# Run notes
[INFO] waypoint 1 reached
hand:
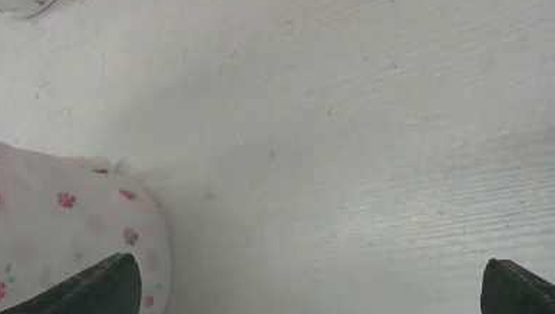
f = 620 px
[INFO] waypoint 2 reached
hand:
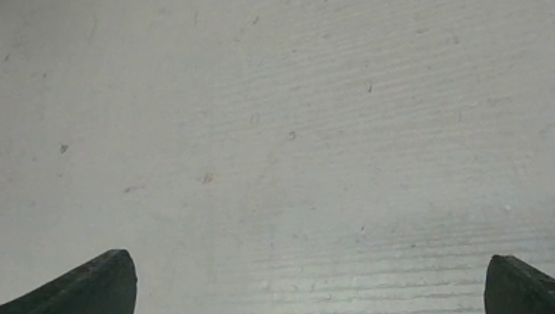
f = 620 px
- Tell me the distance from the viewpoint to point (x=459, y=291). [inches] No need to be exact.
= 8
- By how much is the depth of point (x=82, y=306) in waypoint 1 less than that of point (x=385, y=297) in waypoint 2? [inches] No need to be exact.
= 4
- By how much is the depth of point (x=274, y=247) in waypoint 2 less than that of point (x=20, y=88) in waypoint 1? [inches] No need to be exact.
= 8
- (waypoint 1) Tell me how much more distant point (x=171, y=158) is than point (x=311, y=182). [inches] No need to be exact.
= 2
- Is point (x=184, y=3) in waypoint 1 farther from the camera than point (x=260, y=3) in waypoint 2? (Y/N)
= Y
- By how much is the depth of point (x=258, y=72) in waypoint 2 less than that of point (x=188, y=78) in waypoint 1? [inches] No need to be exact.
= 3
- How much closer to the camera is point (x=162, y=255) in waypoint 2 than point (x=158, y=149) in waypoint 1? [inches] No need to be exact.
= 4
